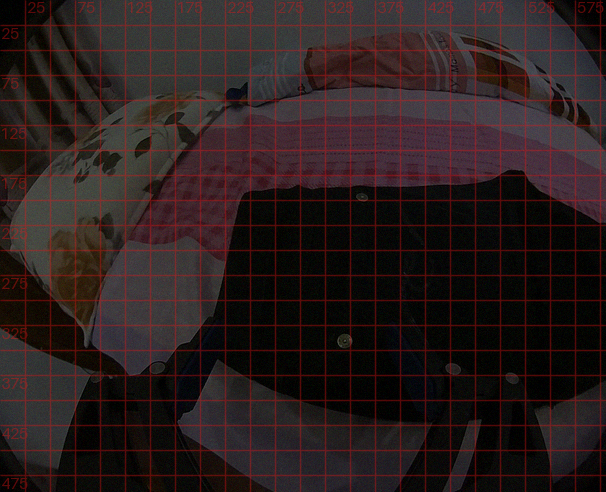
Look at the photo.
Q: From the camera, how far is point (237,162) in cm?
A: About 33.3 cm.
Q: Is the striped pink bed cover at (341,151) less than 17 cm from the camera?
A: No.
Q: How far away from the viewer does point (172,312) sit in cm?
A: About 21.1 cm.
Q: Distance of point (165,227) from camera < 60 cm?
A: Yes.
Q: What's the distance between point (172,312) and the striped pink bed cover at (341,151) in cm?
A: About 28.2 cm.
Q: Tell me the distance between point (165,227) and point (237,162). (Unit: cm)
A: About 15.1 cm.
